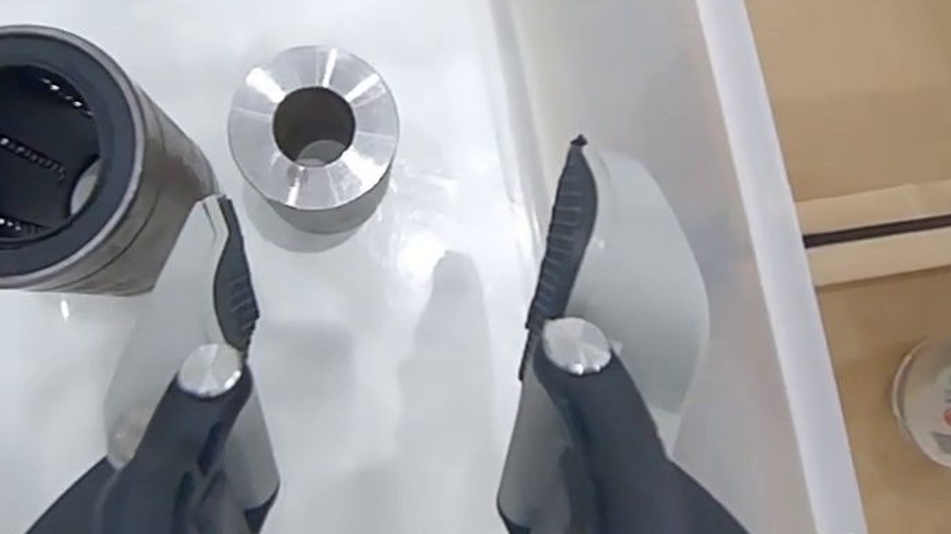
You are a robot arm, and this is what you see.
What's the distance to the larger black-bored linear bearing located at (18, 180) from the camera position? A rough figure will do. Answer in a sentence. The larger black-bored linear bearing located at (18, 180) sits 149 millimeters from the camera.
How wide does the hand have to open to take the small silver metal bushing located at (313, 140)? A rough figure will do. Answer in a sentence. The physical width of the small silver metal bushing located at (313, 140) comes out to 41 millimeters.
